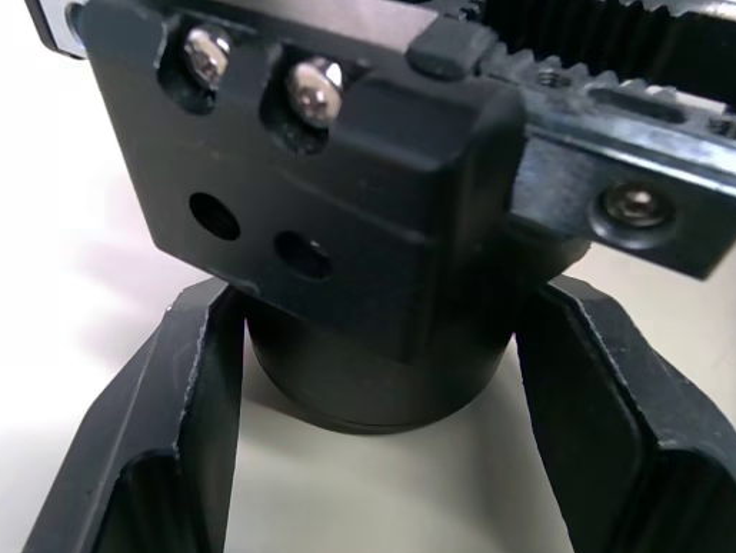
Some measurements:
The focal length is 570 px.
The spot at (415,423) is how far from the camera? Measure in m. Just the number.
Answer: 0.092
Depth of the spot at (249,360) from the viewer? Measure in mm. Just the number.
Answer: 103
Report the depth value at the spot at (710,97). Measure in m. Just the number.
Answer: 0.066
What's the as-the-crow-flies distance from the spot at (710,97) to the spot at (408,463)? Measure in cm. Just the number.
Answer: 6.7
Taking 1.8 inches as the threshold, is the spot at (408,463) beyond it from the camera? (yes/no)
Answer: yes
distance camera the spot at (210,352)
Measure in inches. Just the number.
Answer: 2.8
